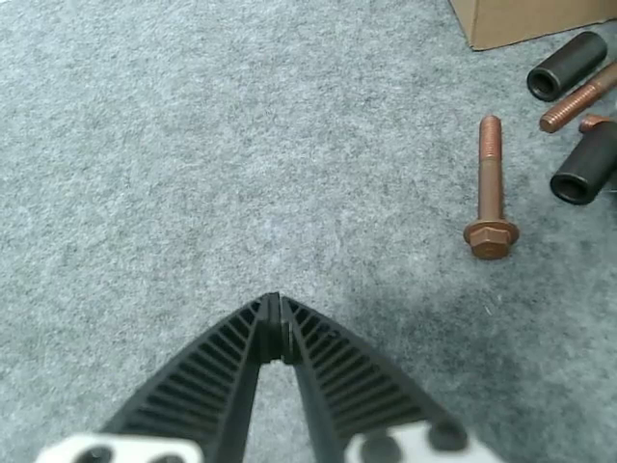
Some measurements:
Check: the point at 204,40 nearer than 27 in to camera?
yep

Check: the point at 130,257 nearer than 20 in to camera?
yep

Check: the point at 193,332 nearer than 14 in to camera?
yep

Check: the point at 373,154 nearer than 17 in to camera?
yep

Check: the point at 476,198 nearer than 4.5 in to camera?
nope

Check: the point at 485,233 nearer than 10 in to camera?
yep

